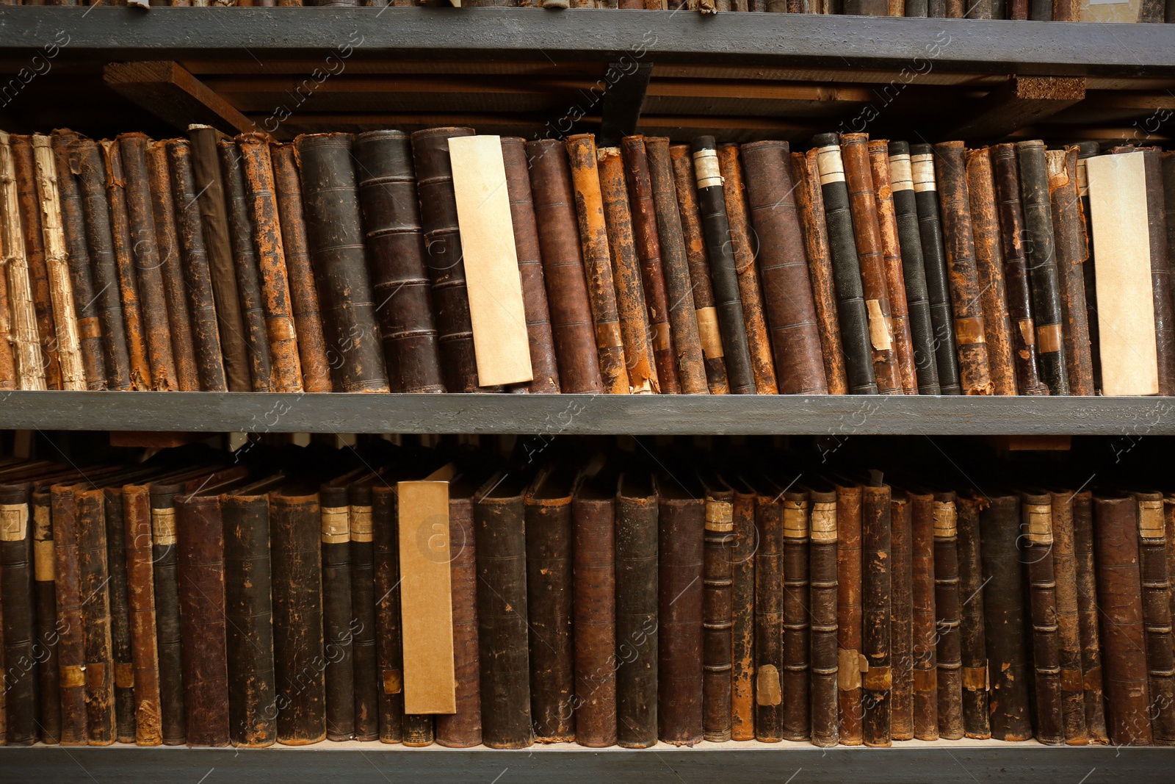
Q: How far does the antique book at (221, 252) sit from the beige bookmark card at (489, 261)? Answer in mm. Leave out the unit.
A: 229
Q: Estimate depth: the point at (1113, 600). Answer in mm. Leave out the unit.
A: 683
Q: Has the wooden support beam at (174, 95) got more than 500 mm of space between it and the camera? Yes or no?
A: Yes.
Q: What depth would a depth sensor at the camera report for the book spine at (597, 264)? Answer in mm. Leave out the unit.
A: 663
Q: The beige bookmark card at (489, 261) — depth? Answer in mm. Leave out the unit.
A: 648
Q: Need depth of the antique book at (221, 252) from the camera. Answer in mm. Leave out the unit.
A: 655
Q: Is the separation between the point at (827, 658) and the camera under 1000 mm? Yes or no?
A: Yes.
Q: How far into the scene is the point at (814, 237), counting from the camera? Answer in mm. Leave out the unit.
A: 676
